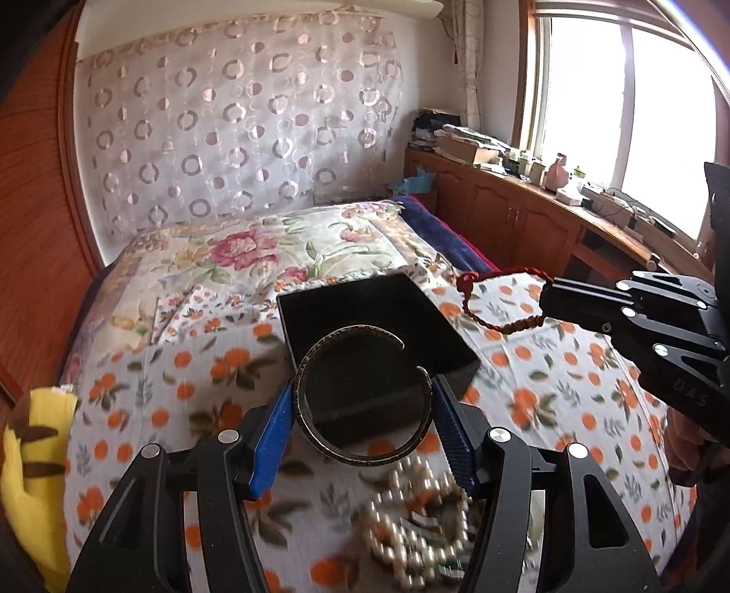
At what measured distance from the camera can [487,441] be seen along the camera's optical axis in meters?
0.073

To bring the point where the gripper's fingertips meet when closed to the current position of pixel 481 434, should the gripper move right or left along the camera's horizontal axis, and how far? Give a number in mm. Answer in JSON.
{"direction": "right", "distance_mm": 38}

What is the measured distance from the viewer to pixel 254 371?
244 mm

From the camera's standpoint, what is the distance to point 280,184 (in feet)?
5.954

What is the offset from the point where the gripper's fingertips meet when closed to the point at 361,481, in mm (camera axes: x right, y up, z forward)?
(-2, -87, 43)

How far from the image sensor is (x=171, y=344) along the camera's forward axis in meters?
0.257

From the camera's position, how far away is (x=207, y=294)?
2.457ft

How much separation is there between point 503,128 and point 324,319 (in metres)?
2.087

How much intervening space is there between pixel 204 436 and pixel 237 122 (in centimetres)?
193.5

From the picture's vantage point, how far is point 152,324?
625mm

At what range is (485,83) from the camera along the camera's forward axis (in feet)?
4.714

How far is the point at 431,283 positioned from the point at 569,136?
1.641 m

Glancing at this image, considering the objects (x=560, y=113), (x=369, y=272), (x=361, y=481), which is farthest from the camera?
(x=560, y=113)

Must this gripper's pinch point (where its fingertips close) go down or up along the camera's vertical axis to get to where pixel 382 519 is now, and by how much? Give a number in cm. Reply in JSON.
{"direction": "down", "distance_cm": 9.7}

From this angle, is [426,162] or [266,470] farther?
[426,162]

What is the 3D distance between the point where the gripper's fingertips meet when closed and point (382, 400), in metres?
0.042

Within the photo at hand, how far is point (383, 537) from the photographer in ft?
0.425

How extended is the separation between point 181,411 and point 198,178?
1905 millimetres

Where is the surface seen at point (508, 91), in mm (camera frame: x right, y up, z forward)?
(1012, 1537, 1319)

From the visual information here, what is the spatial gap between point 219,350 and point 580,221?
138.7 centimetres

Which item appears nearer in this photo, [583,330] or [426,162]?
[583,330]

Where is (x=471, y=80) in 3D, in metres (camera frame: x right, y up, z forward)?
(0.785, 1.681, 1.427)

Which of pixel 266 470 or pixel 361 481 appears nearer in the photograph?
pixel 266 470

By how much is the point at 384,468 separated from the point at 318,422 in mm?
73

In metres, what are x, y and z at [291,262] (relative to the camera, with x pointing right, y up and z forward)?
(-0.245, 0.162, 0.915)

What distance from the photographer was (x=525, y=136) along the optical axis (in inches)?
56.59

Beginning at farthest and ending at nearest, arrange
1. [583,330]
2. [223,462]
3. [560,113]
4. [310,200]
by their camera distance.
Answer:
[310,200] → [560,113] → [583,330] → [223,462]
